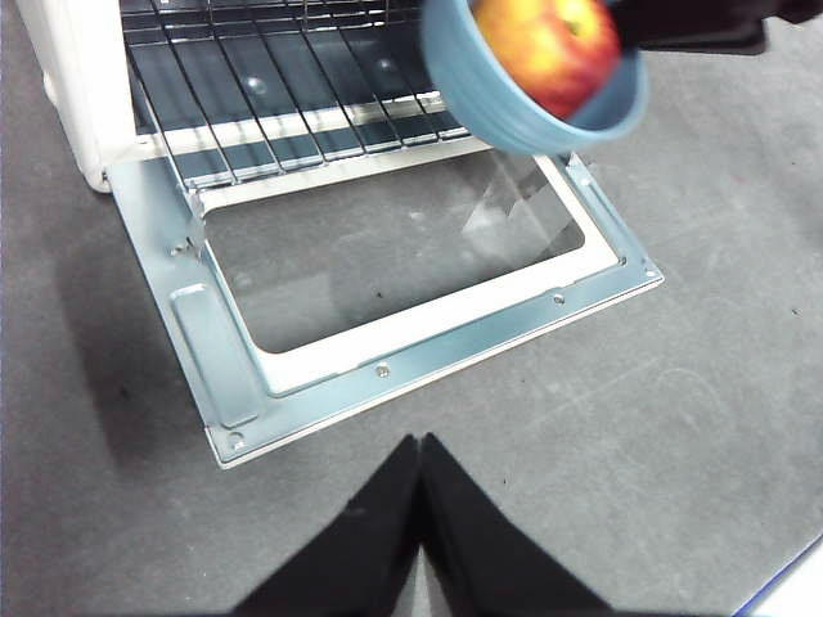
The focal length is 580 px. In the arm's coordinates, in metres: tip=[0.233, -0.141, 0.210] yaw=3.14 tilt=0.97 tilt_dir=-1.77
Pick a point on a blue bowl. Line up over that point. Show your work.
Blue bowl: pixel (481, 95)
Going straight down, the gripper lands at: (313, 588)
Gap right in the picture ≈ 0.040 m
Gap up in the picture ≈ 0.187 m
Picture right, in the arm's axes = (cos(yaw), sin(yaw)) = (cos(3.14), sin(3.14)) = (-1.000, 0.002)
Picture up, in the arm's axes = (-sin(yaw), cos(yaw)) = (-0.002, -1.000)
Move = gap right · picture right + gap up · picture up = 0.040 · (-1.000, 0.002) + 0.187 · (-0.002, -1.000) = (-0.040, -0.187) m
Goal = tip + move = (0.233, -0.141) + (-0.040, -0.187) = (0.193, -0.328) m
Length of the move = √((-0.040)² + (-0.187)²) = 0.191 m
Lined up already (within 0.02 m)? 0.191 ≥ 0.02, so no
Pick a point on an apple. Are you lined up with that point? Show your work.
Apple: pixel (556, 45)
Going straight down, the gripper lands at: (313, 588)
Gap right in the picture ≈ 0.071 m
Gap up in the picture ≈ 0.211 m
Picture right, in the arm's axes = (cos(yaw), sin(yaw)) = (cos(3.14), sin(3.14)) = (-1.000, 0.002)
Picture up, in the arm's axes = (-sin(yaw), cos(yaw)) = (-0.002, -1.000)
Move = gap right · picture right + gap up · picture up = 0.071 · (-1.000, 0.002) + 0.211 · (-0.002, -1.000) = (-0.071, -0.211) m
Goal = tip + move = (0.233, -0.141) + (-0.071, -0.211) = (0.162, -0.352) m
Length of the move = √((-0.071)² + (-0.211)²) = 0.223 m
Lined up (within 0.02 m)? 0.223 ≥ 0.02, so no
